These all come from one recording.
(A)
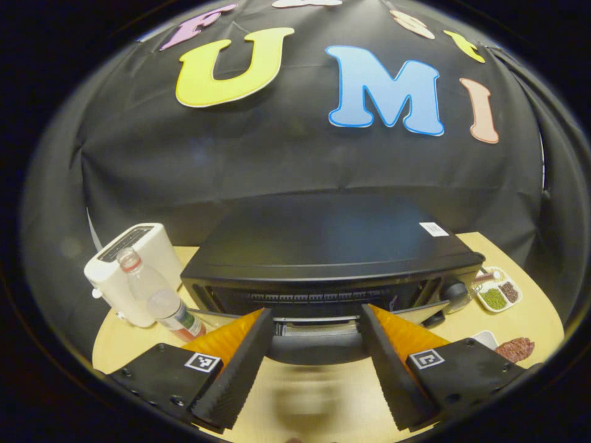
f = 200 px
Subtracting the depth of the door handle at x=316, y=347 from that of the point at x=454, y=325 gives 9.5cm.
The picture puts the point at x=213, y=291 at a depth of 19.5cm.
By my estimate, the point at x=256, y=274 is 17.6cm from the camera.
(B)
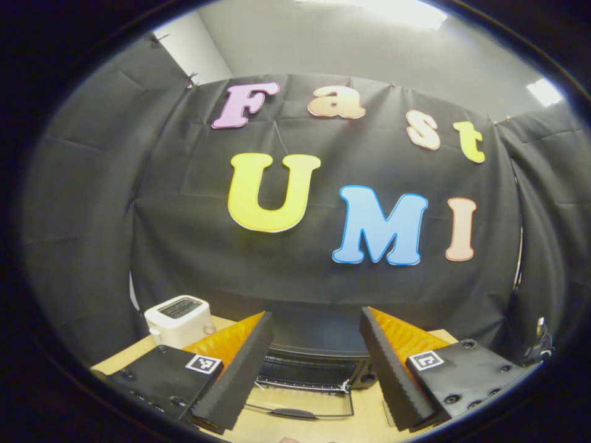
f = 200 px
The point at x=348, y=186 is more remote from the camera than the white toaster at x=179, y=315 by 24.9cm.
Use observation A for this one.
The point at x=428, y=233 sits 21.8cm from the camera.
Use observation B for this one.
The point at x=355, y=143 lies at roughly 68.7cm from the camera.
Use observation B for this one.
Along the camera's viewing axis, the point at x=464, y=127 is 62.4cm out.
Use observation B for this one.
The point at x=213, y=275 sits 72.6cm from the camera.
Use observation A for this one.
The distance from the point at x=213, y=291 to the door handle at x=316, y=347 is 13.0cm.
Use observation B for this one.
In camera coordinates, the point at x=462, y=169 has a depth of 64.5cm.
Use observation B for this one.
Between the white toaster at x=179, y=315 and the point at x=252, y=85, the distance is 111.2cm.
